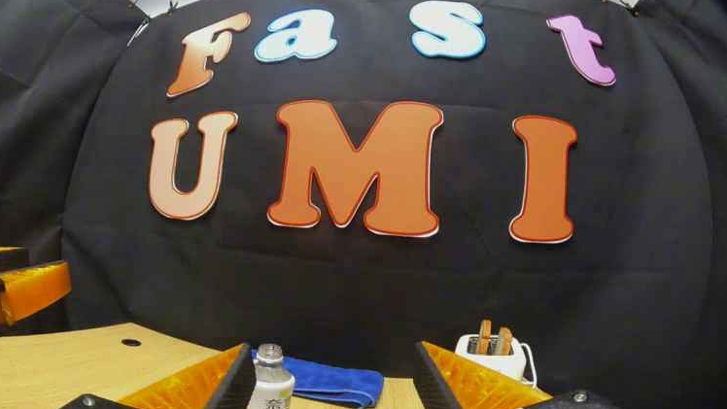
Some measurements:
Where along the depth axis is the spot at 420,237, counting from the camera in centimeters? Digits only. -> 56.5
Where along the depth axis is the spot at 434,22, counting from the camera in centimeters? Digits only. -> 68.9
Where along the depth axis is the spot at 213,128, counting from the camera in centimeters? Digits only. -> 67.1
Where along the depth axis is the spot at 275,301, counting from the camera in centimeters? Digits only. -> 59.4
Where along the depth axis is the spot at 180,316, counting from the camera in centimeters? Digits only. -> 61.0
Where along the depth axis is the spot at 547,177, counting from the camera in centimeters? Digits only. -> 53.5
